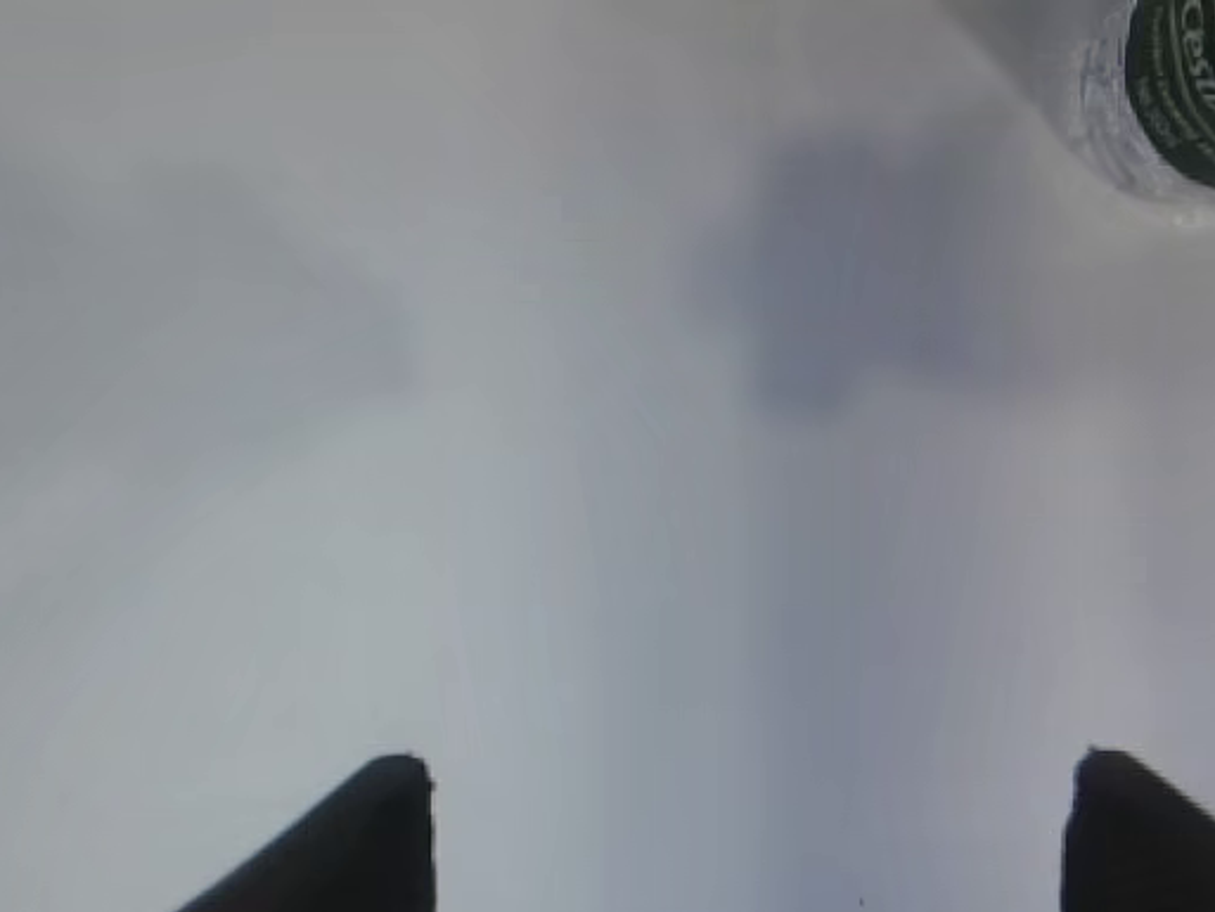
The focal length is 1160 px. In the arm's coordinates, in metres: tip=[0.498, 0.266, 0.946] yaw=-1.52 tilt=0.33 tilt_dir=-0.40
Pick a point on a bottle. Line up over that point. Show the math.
Bottle: at (1213, 100)
Going straight down, the gripper lands at: (637, 611)
Offset right in the image ≈ 0.115 m
Offset up in the image ≈ 0.113 m
Image right, in the arm's axes = (cos(yaw), sin(yaw)) = (cos(-1.52), sin(-1.52)) = (0.051, -0.999)
Image up, in the arm's axes = (-sin(yaw), cos(yaw)) = (0.999, 0.051)
Move = offset right · image right + offset up · image up = 0.115 · (0.051, -0.999) + 0.113 · (0.999, 0.051) = (0.119, -0.109) m
New position = tip + move = (0.498, 0.266) + (0.119, -0.109) = (0.617, 0.157) m
Distance to move = √(0.119² + (-0.109)²) = 0.161 m
Lined up before moving (within 0.02 m)? 0.161 ≥ 0.02, so no
